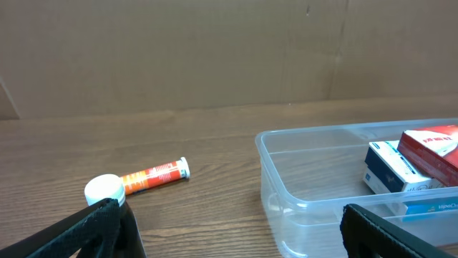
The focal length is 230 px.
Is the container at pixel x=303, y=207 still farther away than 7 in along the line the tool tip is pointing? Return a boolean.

False

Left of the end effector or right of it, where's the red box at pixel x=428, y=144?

right

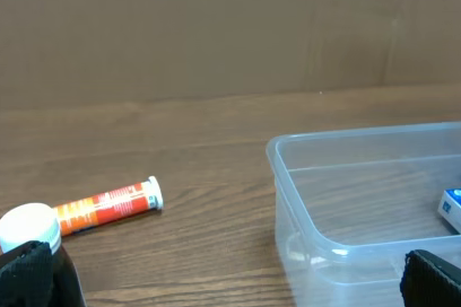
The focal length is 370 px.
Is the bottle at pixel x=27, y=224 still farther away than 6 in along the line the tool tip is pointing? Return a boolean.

False

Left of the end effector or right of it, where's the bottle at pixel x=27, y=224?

left

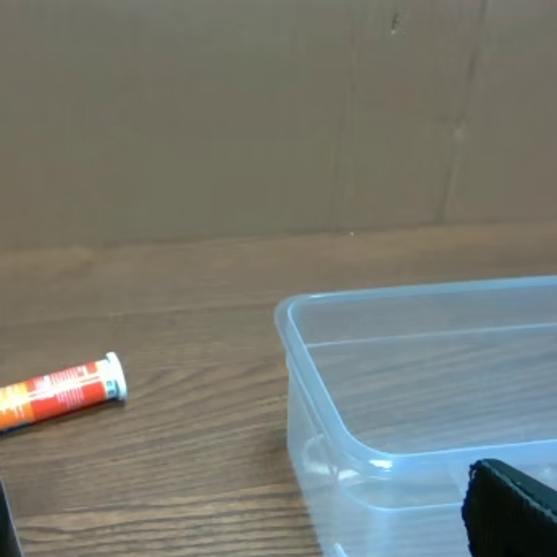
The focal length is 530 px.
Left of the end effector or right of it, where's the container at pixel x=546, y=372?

right

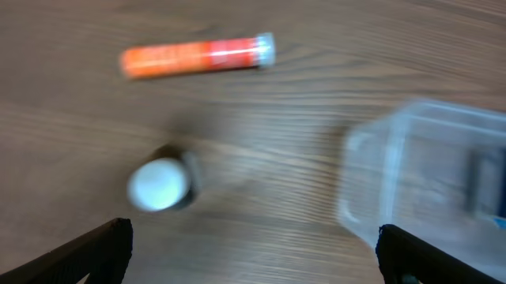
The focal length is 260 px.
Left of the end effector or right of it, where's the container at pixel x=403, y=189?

right

